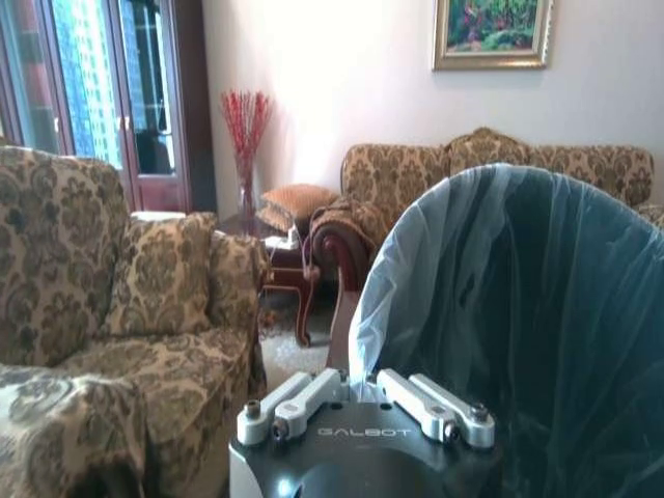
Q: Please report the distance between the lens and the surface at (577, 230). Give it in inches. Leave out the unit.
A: 9.1
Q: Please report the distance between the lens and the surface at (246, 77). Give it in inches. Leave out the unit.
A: 112.1
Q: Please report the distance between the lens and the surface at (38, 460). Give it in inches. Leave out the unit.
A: 23.4
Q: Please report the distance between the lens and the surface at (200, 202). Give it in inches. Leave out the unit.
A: 110.8
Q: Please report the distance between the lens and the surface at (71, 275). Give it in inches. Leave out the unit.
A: 51.7
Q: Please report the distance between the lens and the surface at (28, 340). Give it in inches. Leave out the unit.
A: 45.0
